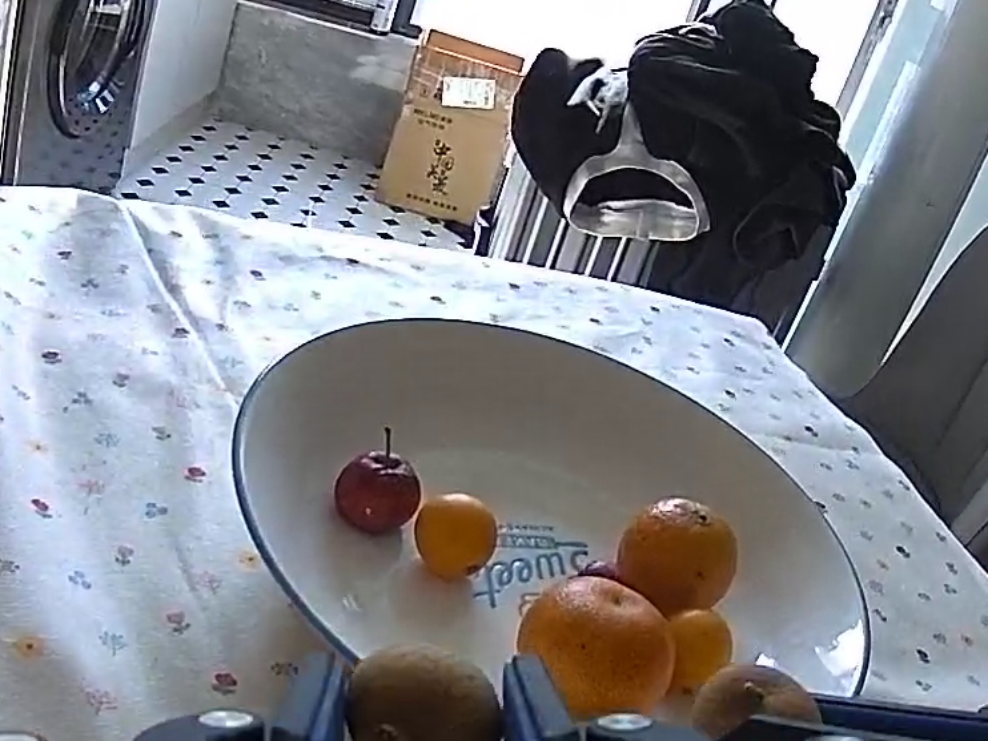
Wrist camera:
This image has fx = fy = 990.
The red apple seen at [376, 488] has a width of 27 mm.
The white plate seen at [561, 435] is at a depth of 372 mm.
